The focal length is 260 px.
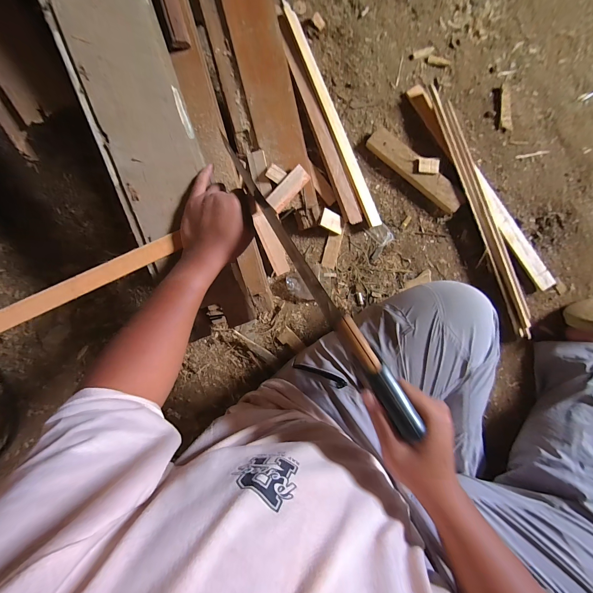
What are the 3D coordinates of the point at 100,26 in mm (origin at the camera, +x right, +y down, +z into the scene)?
(-260, -357, 350)

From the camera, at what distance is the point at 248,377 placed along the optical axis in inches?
23.40

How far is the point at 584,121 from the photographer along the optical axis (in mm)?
618

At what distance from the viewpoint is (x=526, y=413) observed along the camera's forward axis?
58.3cm

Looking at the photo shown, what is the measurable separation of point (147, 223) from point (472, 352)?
54.3cm

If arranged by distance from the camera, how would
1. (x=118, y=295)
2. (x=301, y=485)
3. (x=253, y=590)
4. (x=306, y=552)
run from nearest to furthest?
(x=253, y=590)
(x=306, y=552)
(x=301, y=485)
(x=118, y=295)

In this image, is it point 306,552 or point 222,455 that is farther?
point 222,455

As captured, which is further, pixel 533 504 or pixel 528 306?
pixel 528 306

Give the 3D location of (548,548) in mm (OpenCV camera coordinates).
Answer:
(376, 375, 394)

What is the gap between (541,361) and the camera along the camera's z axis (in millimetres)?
595

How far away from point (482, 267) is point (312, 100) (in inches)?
21.08

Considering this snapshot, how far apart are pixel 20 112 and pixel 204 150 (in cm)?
25.6

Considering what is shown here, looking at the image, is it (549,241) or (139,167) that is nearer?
(139,167)

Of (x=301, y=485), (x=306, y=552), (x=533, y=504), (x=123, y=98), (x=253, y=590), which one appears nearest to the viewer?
(x=253, y=590)

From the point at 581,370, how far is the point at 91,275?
925mm

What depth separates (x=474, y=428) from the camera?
49.4 centimetres

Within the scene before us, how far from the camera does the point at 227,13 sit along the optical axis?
471mm

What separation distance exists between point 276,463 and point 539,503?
50.7cm

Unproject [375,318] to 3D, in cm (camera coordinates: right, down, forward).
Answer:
(14.0, 3.9, 46.7)

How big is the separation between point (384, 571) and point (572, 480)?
464 mm

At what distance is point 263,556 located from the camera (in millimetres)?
170

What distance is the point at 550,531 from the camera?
40.6 cm

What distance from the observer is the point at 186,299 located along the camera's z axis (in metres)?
0.369
